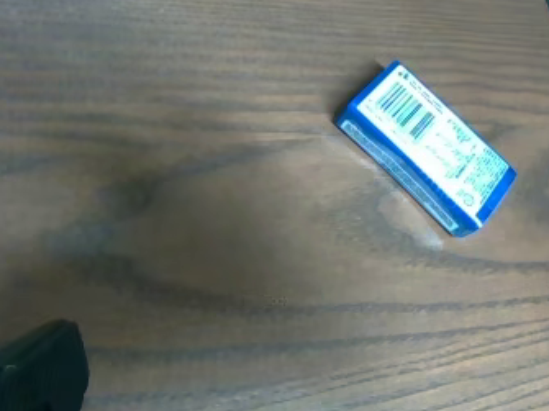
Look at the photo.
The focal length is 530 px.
The small blue box at (x=399, y=121) is positioned to the gripper's right.
Ignoring sideways offset, the small blue box at (x=399, y=121) is ahead of the fingertips along the approach axis by 14 centimetres.
